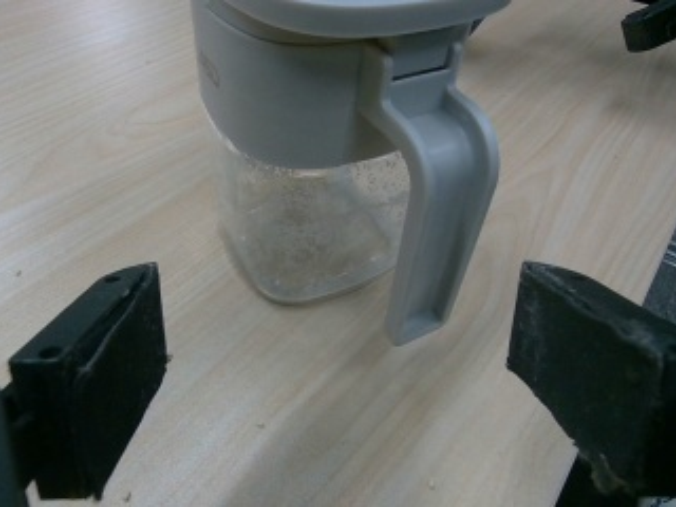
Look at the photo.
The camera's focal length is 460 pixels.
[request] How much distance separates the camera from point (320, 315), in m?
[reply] The depth is 0.175 m.
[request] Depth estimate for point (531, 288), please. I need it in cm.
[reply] About 9.2 cm.
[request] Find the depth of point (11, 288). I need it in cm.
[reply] 16.6 cm or so.
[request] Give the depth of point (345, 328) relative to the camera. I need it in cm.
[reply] That's 17.3 cm.
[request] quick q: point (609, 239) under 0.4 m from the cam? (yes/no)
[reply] Yes
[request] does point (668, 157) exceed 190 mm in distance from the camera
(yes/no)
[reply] Yes
